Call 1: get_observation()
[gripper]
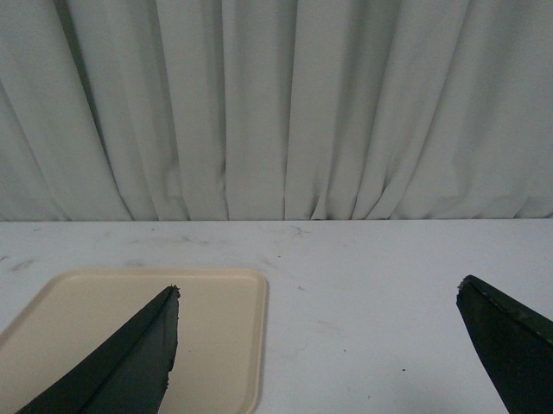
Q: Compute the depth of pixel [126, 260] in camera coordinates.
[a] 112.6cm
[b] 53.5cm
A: [b] 53.5cm
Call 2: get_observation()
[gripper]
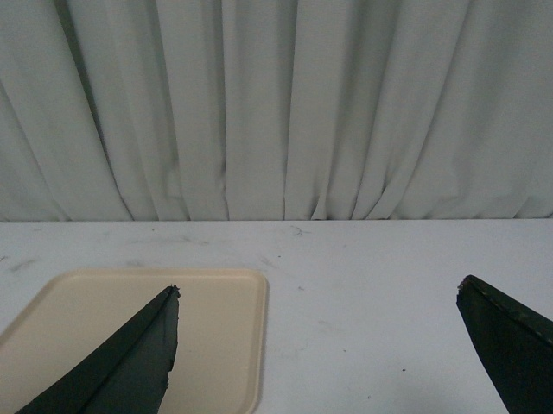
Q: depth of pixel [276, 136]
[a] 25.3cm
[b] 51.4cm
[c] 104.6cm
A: [b] 51.4cm
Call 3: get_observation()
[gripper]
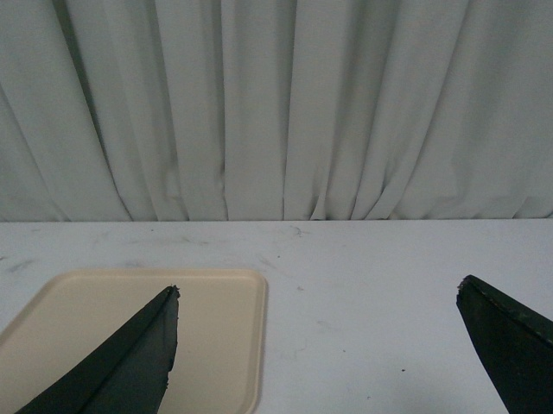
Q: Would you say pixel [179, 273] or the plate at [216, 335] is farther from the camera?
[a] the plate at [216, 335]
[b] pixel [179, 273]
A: [b] pixel [179, 273]
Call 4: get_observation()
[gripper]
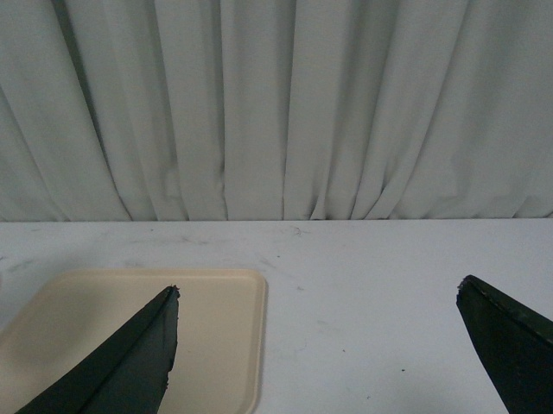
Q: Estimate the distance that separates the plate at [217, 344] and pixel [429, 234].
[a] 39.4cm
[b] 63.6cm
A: [a] 39.4cm
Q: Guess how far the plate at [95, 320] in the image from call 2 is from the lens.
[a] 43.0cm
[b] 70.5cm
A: [a] 43.0cm
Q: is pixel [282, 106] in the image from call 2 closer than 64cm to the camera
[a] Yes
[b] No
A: [a] Yes
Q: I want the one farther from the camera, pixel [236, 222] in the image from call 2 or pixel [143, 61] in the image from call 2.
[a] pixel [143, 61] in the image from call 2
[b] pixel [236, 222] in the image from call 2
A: [b] pixel [236, 222] in the image from call 2
